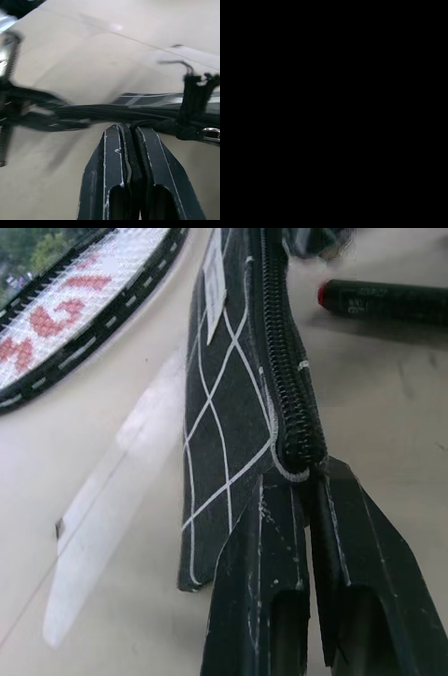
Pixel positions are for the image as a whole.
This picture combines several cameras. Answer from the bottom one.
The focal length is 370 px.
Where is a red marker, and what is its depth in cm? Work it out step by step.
Position in the image: (421, 308)
Endpoints: (437, 326), (442, 288)
Apparent size = √((442 - 437)² + (326 - 288)²) = 38 px
Actual size ≈ 1.8 cm
Distance = focal length · actual size / apparent size = 370 · 1.8 / 38 = 17.5 cm
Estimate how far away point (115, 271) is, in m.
0.377
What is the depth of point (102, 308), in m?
0.325
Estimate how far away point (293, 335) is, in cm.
9.3
